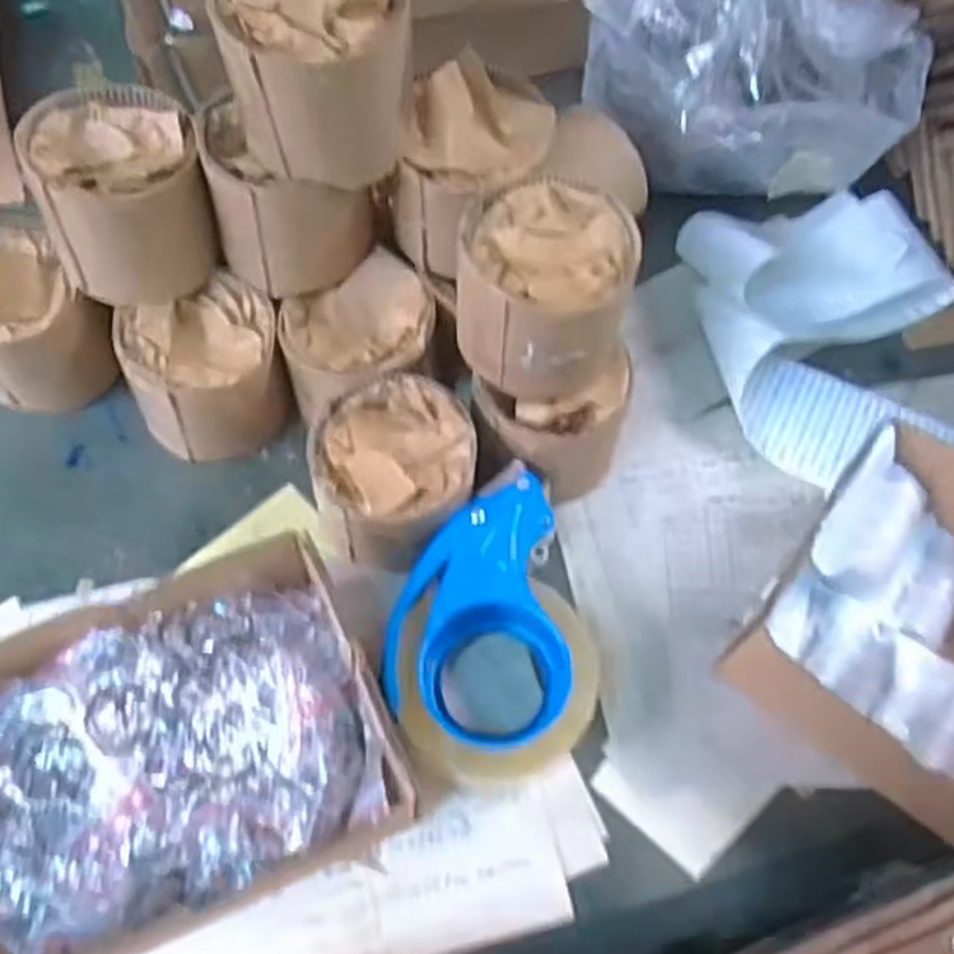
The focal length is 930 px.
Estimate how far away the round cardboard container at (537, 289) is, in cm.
51.6
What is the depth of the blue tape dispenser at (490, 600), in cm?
51.9
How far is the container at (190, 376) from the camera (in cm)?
57.2
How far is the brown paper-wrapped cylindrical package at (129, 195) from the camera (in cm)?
53.5
